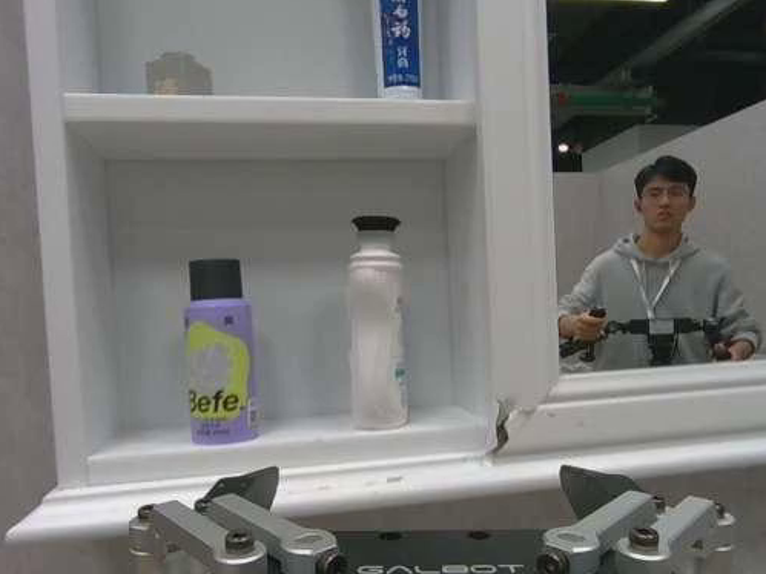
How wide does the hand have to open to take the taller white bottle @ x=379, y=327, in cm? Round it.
Roughly 3 cm

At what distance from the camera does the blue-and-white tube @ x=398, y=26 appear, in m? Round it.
Roughly 0.42 m

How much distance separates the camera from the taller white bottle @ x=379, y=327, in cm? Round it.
Roughly 40 cm

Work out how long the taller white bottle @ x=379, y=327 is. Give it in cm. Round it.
Roughly 14 cm

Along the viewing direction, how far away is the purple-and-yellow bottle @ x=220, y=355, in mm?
Roughly 378 mm

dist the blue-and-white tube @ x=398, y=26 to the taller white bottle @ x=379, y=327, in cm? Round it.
Roughly 21 cm

